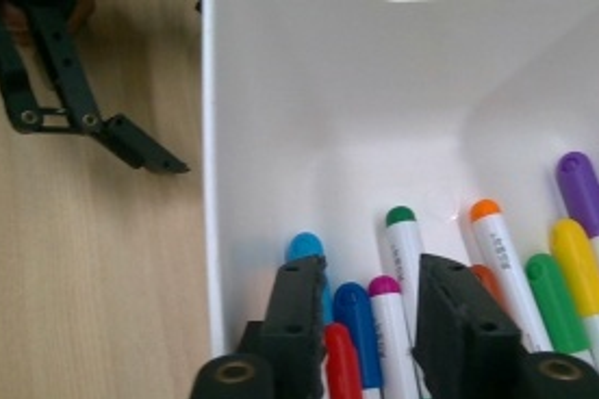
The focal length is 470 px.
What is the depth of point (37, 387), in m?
0.212
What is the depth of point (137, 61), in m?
0.260
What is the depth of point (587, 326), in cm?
20.9
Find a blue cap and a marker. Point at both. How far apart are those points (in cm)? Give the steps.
Blue cap: at (352, 309), depth ≈ 20.6 cm
Marker: at (580, 187), depth ≈ 22.3 cm
Gap in the image plane ≈ 12.3 cm
Depth gap = 22.3 - 20.6 = 1.7 cm
Straight-line distance = √(gap in the image plane² + depth gap²) = √(12.3² + 1.7²) = 12.4 cm
